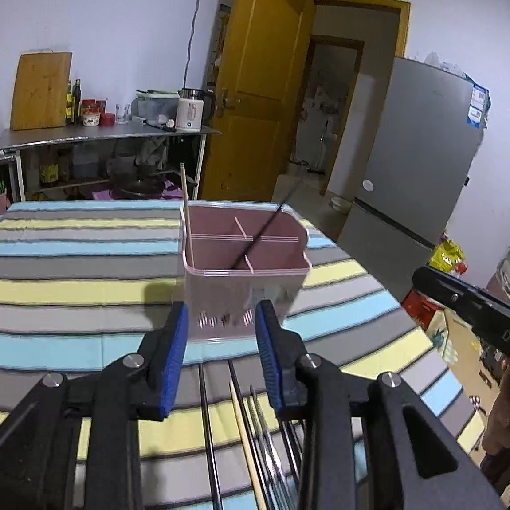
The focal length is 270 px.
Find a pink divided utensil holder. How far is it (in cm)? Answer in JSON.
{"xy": [222, 296], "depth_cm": 28.9}
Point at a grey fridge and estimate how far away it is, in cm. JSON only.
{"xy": [427, 142], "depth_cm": 87.6}
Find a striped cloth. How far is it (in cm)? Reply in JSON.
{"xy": [64, 286], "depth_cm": 34.1}
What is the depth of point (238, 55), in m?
1.414
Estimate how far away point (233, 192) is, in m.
2.020
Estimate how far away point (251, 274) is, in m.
0.277
